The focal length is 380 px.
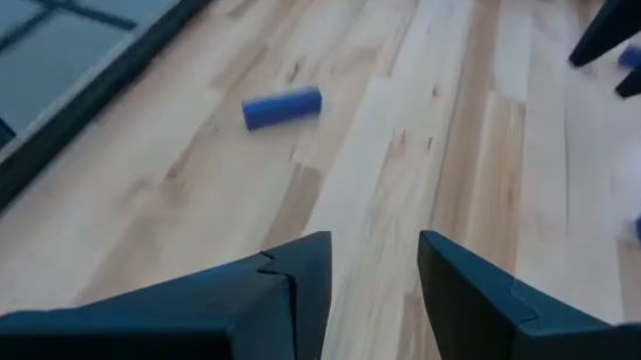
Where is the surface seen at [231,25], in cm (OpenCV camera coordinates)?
(-10.6, -18.6, 46.4)

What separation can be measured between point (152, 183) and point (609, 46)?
0.379m

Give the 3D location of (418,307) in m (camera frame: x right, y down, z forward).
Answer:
(0.074, 0.097, 0.282)

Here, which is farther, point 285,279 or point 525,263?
point 525,263

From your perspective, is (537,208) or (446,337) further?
(537,208)

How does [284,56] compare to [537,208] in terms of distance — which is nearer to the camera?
[537,208]

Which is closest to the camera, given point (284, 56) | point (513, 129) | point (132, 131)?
point (132, 131)

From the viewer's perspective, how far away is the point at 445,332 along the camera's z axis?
0.083 metres

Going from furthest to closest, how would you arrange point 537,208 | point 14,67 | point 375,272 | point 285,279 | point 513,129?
1. point 14,67
2. point 513,129
3. point 537,208
4. point 375,272
5. point 285,279

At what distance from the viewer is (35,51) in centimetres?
168.8

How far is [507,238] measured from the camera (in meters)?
0.319

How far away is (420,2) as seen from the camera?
521 millimetres

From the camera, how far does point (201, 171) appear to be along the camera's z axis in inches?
13.46

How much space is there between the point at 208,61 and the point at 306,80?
0.363 ft

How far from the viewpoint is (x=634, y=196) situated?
352 millimetres

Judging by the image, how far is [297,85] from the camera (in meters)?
0.413

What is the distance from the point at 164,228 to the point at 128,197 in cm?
4.5

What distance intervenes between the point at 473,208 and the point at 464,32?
0.890 ft

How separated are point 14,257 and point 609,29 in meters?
0.467

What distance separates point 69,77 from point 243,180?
1.638 m

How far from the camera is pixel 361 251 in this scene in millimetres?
306

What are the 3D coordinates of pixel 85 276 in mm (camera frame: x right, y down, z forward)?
(-171, 70, 284)

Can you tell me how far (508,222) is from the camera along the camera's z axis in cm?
32.9
